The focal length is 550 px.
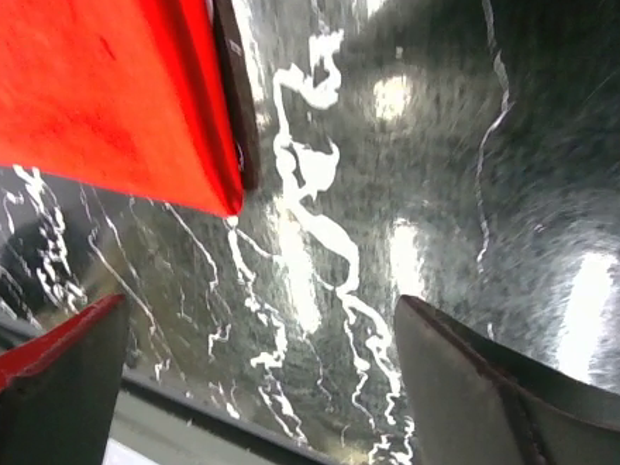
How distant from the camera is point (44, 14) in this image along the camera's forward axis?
16.8cm

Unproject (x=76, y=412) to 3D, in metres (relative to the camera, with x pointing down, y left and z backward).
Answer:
(0.035, 0.046, -0.104)

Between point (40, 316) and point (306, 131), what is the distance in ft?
1.073

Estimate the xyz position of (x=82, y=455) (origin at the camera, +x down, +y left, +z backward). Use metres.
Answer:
(0.045, 0.046, -0.107)

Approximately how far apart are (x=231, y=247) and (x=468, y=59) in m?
0.125

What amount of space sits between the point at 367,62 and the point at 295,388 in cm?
18.4

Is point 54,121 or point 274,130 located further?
point 54,121

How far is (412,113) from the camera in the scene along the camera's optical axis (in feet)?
0.480

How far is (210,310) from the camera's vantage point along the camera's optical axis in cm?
26.8

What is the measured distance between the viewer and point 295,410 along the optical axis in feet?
0.971

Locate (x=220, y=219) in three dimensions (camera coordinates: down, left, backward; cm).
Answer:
(-0.5, 3.5, -21.5)

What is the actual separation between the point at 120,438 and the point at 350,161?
1.476 ft

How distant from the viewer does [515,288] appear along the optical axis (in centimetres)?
16.9

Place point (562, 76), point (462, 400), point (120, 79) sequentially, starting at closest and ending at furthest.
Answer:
point (462, 400), point (562, 76), point (120, 79)

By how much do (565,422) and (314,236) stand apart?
0.133 meters

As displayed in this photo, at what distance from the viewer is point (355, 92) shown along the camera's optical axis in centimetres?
15.0

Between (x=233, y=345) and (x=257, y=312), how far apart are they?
43 mm

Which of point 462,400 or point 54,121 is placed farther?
point 54,121

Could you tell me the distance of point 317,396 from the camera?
0.893 ft

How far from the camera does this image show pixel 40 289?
367 millimetres

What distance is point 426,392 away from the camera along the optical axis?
0.401 ft

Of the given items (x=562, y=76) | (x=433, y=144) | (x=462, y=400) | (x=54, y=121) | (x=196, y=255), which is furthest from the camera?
(x=196, y=255)

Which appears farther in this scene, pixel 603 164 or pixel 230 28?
pixel 230 28
